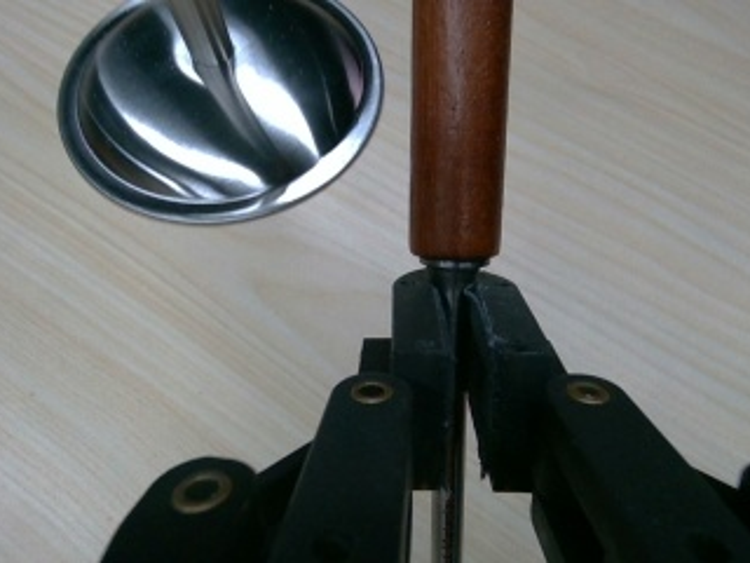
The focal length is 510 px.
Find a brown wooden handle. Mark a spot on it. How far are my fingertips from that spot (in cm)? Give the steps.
Where the fingertips would meet: pixel (447, 310), depth ≈ 11.2 cm
Brown wooden handle: pixel (460, 41), depth ≈ 8.2 cm
Ahead = object depth − fingertip depth = 8.2 − 11.2 = -3.0 cm
Right of the fingertips ≈ 0.0 cm
Down from the fingertips ≈ -4.5 cm
Total distance = √(ahead² + right² + down²) = √((-3.0)² + 0.0² + (-4.5)²) = 5.4 cm
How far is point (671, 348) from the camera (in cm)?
20.2
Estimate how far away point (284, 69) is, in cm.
24.0
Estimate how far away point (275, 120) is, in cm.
23.1
